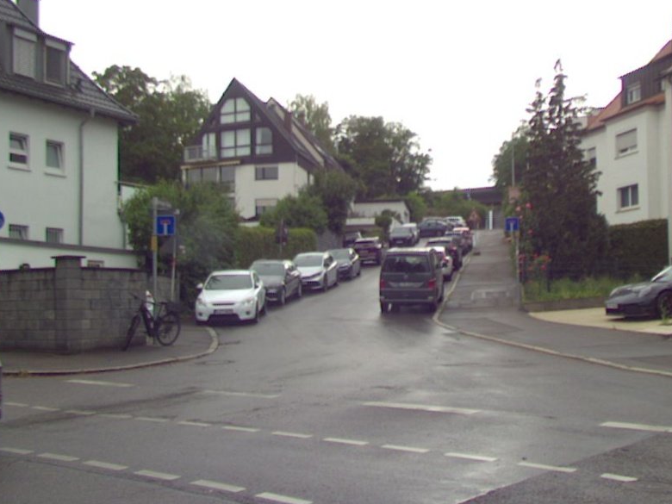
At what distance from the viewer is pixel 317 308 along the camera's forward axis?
3060 centimetres

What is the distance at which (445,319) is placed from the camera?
1033 inches

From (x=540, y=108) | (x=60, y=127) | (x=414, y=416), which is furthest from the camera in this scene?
(x=540, y=108)

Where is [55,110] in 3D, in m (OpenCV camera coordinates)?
(-9.40, -4.60, 29.32)

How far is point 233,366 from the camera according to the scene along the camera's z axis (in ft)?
52.5

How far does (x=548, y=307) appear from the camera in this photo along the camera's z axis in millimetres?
26449

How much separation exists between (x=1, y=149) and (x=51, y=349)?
877 inches

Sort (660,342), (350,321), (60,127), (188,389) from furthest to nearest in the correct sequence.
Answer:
1. (60,127)
2. (350,321)
3. (660,342)
4. (188,389)

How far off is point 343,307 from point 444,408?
20.4m

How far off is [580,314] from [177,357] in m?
12.9

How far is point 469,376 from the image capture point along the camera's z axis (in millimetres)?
13098

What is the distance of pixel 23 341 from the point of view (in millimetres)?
6913

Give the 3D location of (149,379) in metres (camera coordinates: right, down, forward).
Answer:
(-3.13, 2.09, 14.52)

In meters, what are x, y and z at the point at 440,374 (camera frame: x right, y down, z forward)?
(1.66, 1.89, 13.57)

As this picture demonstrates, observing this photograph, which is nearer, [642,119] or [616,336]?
[616,336]

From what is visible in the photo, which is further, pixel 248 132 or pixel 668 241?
pixel 248 132

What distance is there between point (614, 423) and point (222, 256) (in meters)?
22.3

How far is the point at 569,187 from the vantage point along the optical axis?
105 ft

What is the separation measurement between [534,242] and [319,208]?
24470 millimetres

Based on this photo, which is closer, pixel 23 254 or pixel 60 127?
pixel 23 254

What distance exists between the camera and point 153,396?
12.2m

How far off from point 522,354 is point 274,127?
192ft

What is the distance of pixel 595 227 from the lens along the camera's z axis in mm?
30806
